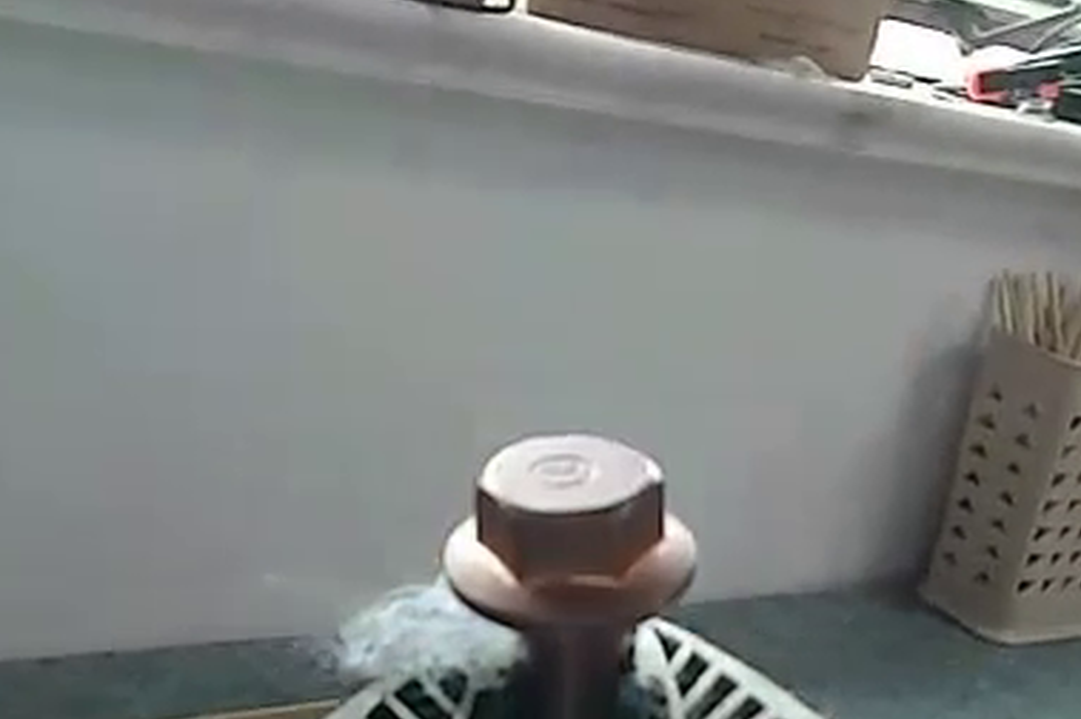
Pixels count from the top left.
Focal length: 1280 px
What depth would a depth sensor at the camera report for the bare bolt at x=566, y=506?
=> 11.0 cm
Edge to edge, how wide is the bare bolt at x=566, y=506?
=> 1.6 cm
